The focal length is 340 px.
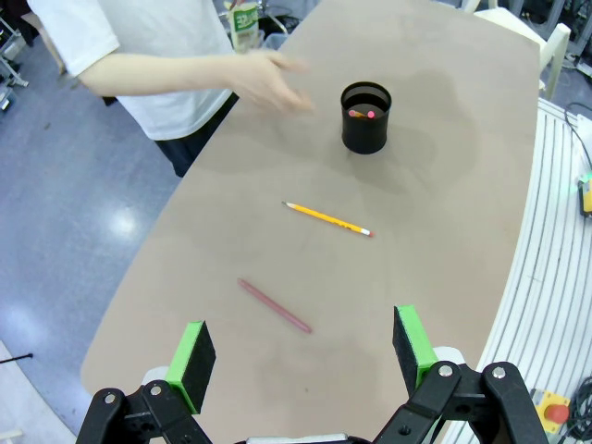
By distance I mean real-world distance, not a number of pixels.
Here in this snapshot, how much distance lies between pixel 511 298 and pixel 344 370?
1.270 ft

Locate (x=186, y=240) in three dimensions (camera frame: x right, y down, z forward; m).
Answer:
(-0.198, 0.020, 0.572)

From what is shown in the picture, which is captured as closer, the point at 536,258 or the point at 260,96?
the point at 260,96

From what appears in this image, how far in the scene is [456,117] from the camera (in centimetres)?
58.4

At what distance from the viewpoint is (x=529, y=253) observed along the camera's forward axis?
1.964 feet

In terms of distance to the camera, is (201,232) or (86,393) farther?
(86,393)

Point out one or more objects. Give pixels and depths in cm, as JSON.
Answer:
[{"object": "reddish-brown pencil-like stick", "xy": [274, 306], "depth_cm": 50.7}, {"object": "yellow pencil", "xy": [329, 219], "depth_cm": 54.3}]

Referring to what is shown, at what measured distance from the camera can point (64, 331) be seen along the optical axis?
1.556 meters

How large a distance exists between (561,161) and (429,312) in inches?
23.01

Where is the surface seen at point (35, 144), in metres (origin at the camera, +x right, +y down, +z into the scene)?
(-2.228, -0.711, 2.163)

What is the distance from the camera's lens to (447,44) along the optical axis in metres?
0.659

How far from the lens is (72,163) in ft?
6.534

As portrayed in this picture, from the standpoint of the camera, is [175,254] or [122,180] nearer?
[175,254]

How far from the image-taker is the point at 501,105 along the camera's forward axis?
580mm

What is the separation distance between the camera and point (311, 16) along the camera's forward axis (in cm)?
74.8

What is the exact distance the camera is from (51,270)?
1.708 metres

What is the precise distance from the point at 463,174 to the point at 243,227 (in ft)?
1.306

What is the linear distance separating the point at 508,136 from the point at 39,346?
2.423 meters
